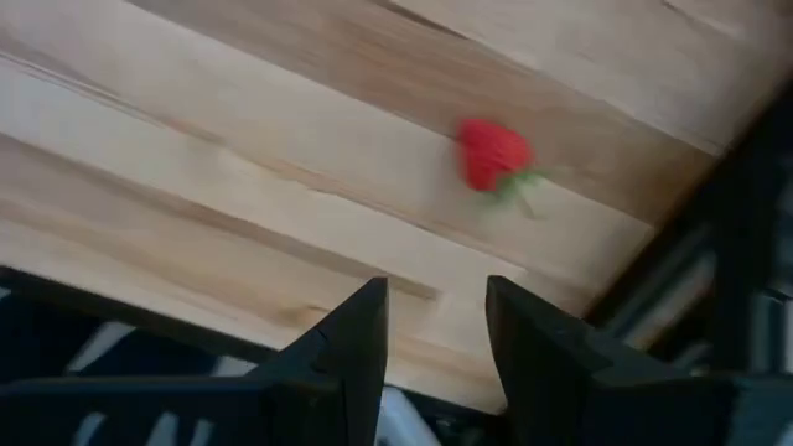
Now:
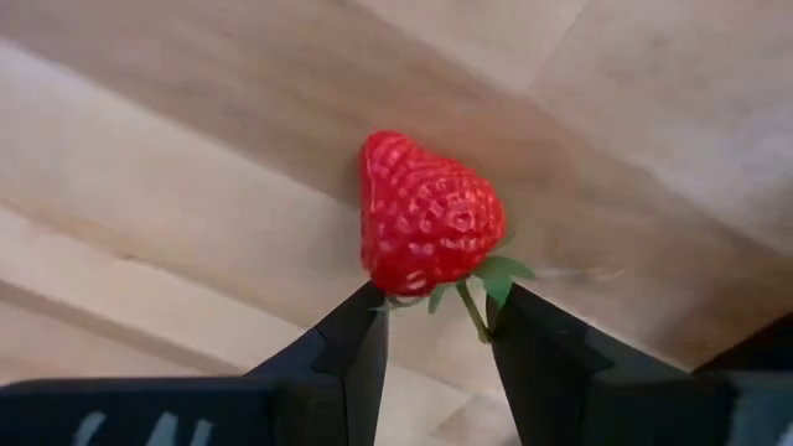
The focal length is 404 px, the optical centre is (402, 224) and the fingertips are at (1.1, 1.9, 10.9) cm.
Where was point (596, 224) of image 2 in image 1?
[583, 137]
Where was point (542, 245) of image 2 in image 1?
[555, 154]
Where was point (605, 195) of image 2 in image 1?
[586, 117]
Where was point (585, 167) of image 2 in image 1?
[571, 103]
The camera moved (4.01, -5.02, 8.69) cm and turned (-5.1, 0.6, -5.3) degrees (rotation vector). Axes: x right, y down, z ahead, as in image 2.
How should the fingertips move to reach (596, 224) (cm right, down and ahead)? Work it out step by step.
Match in image 1: (583, 137)
Lens distortion: small
Without the rotation = (583, 137) rotated by (5.1, -0.6, 5.3) degrees = (591, 116)
Disparity in y = 116 − 224 = -108 px
Pixels from centre = 116 − 224 = -108 px
Depth = (focal length × move down − pixels from centre × move ahead) ÷ disparity = (404 × (-5.02) − (-108) × 8.69) ÷ (-108) = (-2028.08 − (-938.52)) ÷ (-108) = -1089.56 ÷ (-108) = 10.1 cm
Right of the camera = (x − centre x) × depth ÷ focal length = (596 − 402) × 10.1 ÷ 404 = 4.8 cm
Down from the camera = (y − centre y) × depth ÷ focal length = (224 − 224) × 10.1 ÷ 404 = 0.0 cm
From the fingertips = (right, down, depth) − fingertips = (4.8, 0.0, 10.1) − (1.1, 1.9, 10.9) = (3.7, -1.9, -0.8) cm
Is that point where the fingertips would close? no
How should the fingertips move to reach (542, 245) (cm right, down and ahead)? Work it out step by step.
Match in image 1: (555, 154)
Lens distortion: small
Without the rotation = (555, 154) rotated by (5.1, -0.6, 5.3) degrees = (560, 131)
Disparity in y = 131 − 245 = -114 px
Pixels from centre = 131 − 224 = -93 px
Depth = (focal length × move down − pixels from centre × move ahead) ÷ disparity = (404 × (-5.02) − (-93) × 8.69) ÷ (-114) = (-2028.08 − (-808.17)) ÷ (-114) = -1219.91 ÷ (-114) = 10.7 cm
Right of the camera = (x − centre x) × depth ÷ focal length = (542 − 402) × 10.7 ÷ 404 = 3.7 cm
Down from the camera = (y − centre y) × depth ÷ focal length = (245 − 224) × 10.7 ÷ 404 = 0.6 cm
From the fingertips = (right, down, depth) − fingertips = (3.7, 0.6, 10.7) − (1.1, 1.9, 10.9) = (2.6, -1.3, -0.2) cm
Is that point where the fingertips would close? maybe
